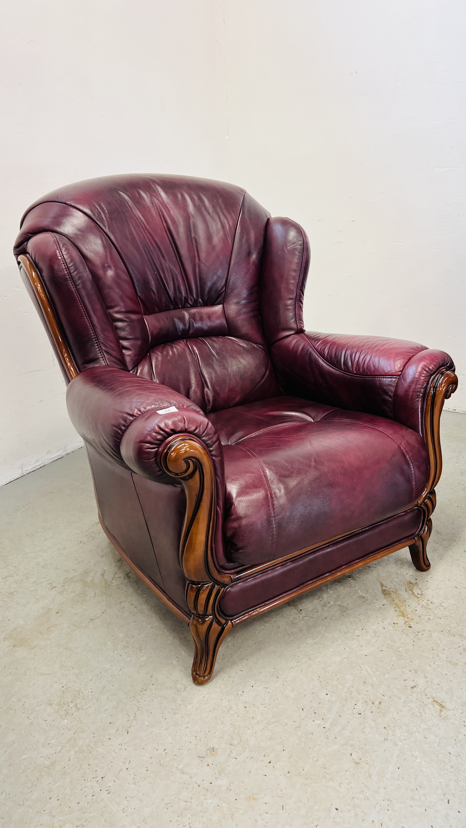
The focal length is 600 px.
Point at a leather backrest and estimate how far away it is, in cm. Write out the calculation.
Location: (157, 281)
Edge pixels: (45, 197), (278, 391)
Size in pixels = √((278 − 45)² + (391 − 197)²) = 303 px
Actual size ≈ 88.2 cm
Depth = focal length × actual size / size in pixels = 600 × 88.2 / 303 = 174.7 cm
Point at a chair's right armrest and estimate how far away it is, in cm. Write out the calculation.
Location: (159, 451)
Edge pixels: (96, 367), (227, 565)
Size in pixels = √((227 − 96)² + (565 − 367)²) = 237 px
Actual size ≈ 46.8 cm
Depth = focal length × actual size / size in pixels = 600 × 46.8 / 237 = 118.5 cm
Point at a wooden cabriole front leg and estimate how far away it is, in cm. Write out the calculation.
Location: (200, 549)
Edge pixels: (185, 435), (207, 681)
Size in pixels = √((207 − 185)² + (681 − 435)²) = 247 px
Actual size ≈ 50.2 cm
Depth = focal length × actual size / size in pixels = 600 × 50.2 / 247 = 121.9 cm
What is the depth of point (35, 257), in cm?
145.6
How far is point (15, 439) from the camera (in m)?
2.40
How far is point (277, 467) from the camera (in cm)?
131.0
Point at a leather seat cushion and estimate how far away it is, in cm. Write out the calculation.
Location: (312, 474)
Edge pixels: (225, 489), (426, 456)
Size in pixels = √((426 − 225)² + (489 − 456)²) = 204 px
Actual size ≈ 46.5 cm
Depth = focal length × actual size / size in pixels = 600 × 46.5 / 204 = 136.8 cm
